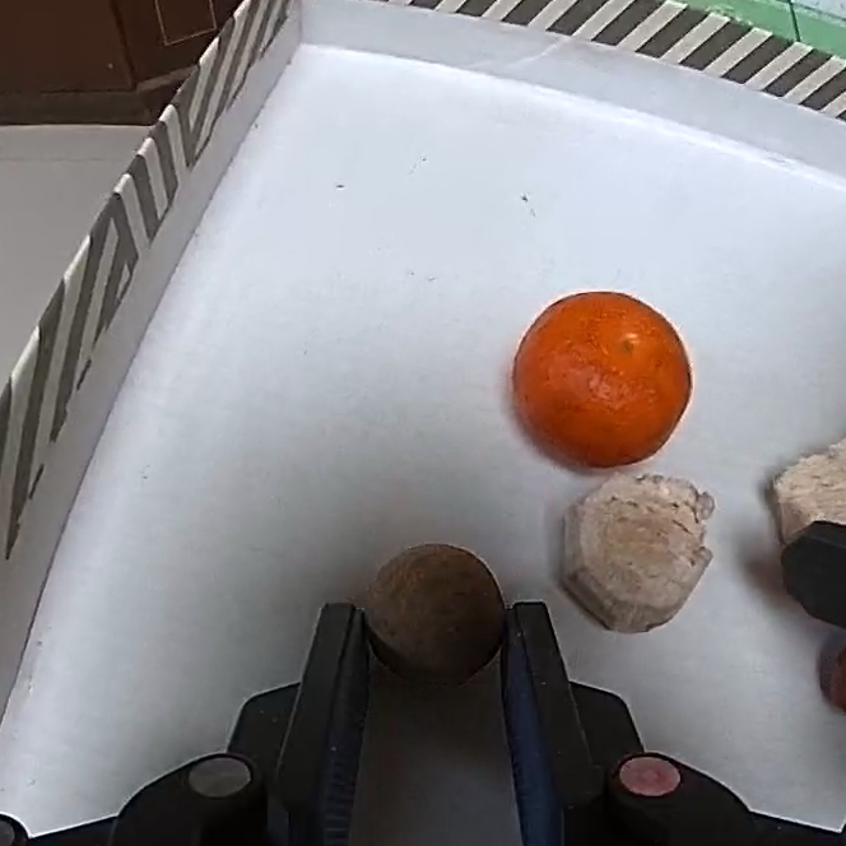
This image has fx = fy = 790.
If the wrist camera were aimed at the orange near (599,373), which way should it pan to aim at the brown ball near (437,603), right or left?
left
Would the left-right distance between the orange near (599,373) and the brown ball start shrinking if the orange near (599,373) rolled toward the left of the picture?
yes
